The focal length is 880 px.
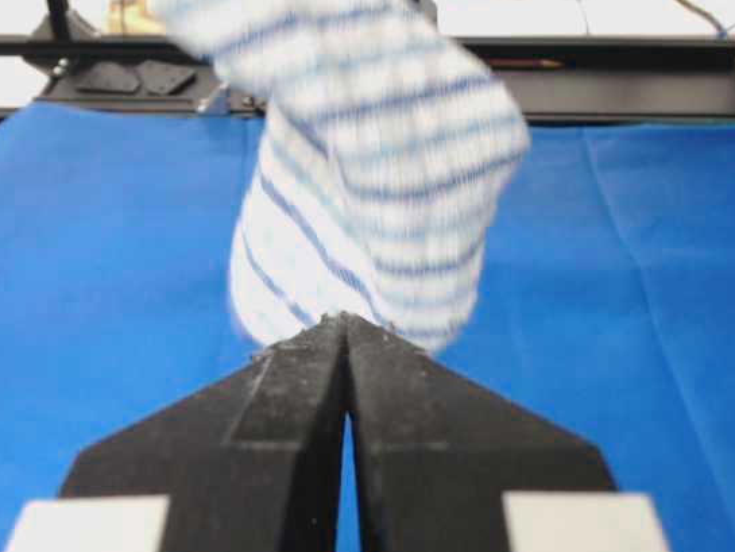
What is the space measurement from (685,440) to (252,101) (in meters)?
0.503

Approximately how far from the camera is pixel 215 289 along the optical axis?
1.968ft

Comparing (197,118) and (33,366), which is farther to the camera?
(197,118)

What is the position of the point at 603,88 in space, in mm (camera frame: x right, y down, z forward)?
(231, -183, 867)

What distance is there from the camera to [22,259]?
24.58 inches

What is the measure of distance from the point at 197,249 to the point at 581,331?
277mm

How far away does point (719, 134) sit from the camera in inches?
30.46

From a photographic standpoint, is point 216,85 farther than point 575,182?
Yes

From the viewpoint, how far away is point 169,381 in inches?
20.81

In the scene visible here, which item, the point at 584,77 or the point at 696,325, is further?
the point at 584,77

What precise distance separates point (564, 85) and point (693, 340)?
15.07 inches

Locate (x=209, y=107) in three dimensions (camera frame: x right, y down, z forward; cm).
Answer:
(-14.3, -15.3, 79.8)

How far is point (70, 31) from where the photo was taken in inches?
36.59

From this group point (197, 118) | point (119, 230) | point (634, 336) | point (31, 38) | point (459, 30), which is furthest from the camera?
point (459, 30)

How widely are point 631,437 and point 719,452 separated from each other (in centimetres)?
4.8

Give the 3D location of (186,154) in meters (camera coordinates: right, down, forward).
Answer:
(-0.154, -0.103, 0.747)

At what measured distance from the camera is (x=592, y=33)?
1092 millimetres

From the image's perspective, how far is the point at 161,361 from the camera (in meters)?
0.543

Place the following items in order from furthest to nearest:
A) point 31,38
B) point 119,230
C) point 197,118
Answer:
point 31,38 > point 197,118 > point 119,230

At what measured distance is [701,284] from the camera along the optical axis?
613 mm

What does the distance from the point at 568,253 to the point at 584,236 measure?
0.026 meters

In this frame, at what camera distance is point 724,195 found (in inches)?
27.75

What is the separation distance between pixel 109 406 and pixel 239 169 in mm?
276
